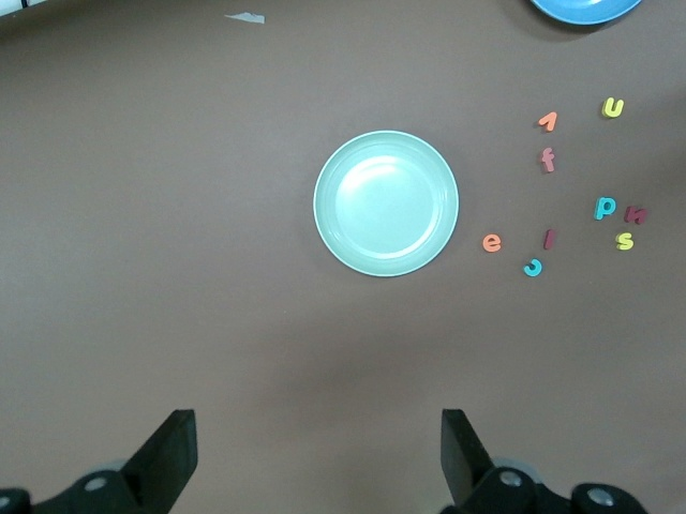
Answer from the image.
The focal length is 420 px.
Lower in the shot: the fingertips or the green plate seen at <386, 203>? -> the fingertips
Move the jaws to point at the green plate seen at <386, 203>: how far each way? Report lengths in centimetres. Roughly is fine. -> right by 7 cm; up by 11 cm
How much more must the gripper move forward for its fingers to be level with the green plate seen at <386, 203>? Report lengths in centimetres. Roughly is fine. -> 43 cm
